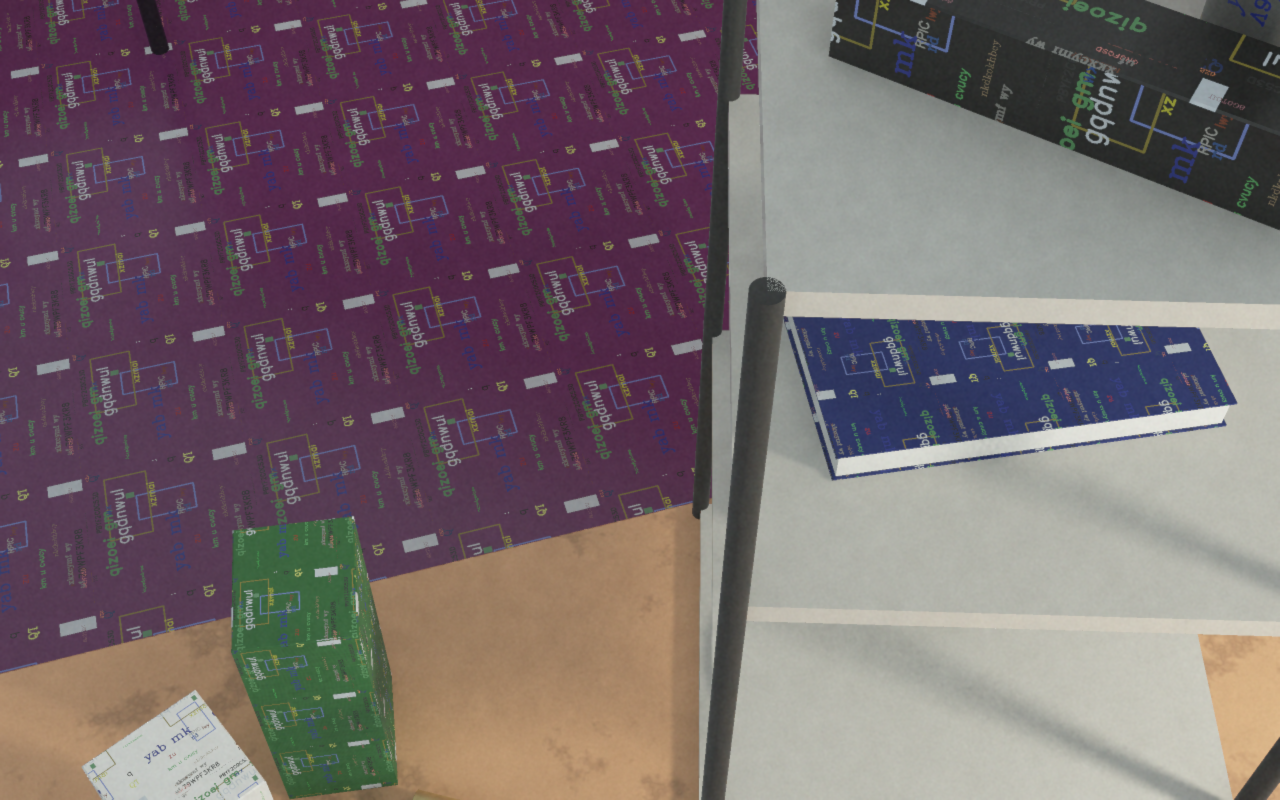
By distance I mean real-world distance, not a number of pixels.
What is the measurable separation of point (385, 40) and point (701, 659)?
1687 millimetres

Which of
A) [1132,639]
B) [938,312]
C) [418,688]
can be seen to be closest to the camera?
[938,312]

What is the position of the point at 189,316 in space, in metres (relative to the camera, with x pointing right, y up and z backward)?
(-0.613, 0.114, -2.160)

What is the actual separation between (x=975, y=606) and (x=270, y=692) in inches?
17.34

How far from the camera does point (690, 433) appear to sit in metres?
2.04

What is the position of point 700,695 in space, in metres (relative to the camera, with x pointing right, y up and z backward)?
(0.040, -0.196, -1.055)

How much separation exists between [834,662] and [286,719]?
1.072 ft

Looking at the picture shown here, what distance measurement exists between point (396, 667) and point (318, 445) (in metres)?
0.99

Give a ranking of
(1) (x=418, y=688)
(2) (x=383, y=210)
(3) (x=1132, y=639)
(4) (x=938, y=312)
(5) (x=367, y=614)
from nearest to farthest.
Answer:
(4) (x=938, y=312) → (3) (x=1132, y=639) → (5) (x=367, y=614) → (1) (x=418, y=688) → (2) (x=383, y=210)

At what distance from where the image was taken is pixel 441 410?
206.5cm

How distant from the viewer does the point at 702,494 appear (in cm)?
113.0

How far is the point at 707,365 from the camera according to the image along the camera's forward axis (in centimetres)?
101.6

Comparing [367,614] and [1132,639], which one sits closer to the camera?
[1132,639]

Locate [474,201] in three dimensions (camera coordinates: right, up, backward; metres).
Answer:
(-0.240, 0.288, -2.300)

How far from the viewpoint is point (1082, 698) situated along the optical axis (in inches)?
33.13

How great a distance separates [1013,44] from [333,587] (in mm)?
524

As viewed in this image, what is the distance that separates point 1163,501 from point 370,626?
0.48 metres

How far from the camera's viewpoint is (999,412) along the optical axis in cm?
69.3

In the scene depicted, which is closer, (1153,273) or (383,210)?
(1153,273)

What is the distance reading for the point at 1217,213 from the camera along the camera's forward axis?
52.2 centimetres

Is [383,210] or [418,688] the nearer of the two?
[418,688]

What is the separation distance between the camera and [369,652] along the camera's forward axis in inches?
36.52

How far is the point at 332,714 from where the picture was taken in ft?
3.08
